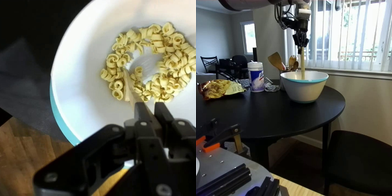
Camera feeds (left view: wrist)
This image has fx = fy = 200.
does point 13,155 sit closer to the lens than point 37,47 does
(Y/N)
N

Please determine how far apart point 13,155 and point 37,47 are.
68.9 inches

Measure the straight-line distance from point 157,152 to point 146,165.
0.4 inches

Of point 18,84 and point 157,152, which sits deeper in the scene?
point 18,84

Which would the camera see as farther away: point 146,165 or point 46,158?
point 46,158

